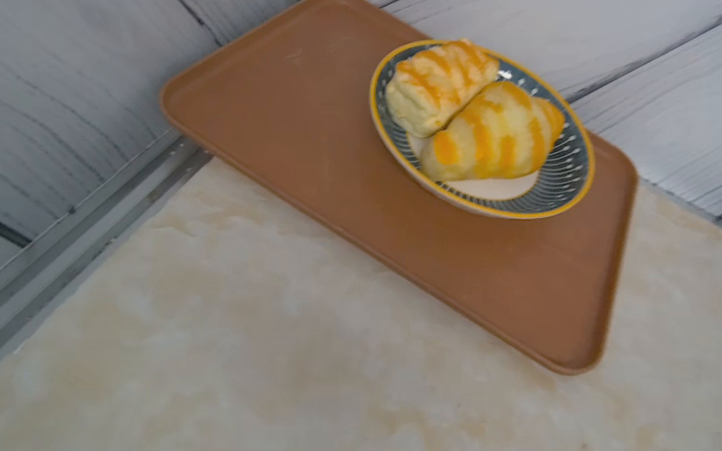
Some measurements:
Question: In terms of depth, which comes first from the camera: the brown tray at (295, 131) or pixel (231, 340)?
Answer: pixel (231, 340)

Question: Which has more distance from the camera: pixel (319, 429) or pixel (384, 125)?
Answer: pixel (384, 125)

Question: pixel (94, 92) further than 10 cm from cam
Answer: Yes.

Question: From where this photo was taken, how far away is pixel (545, 60)? Measure in centimetres.
Answer: 45.0

Question: Camera-to-pixel (328, 133) range? Measure in centimetres.
Answer: 37.7

Question: For this image, is pixel (439, 156) less than 17 cm away from the camera?
Answer: No.

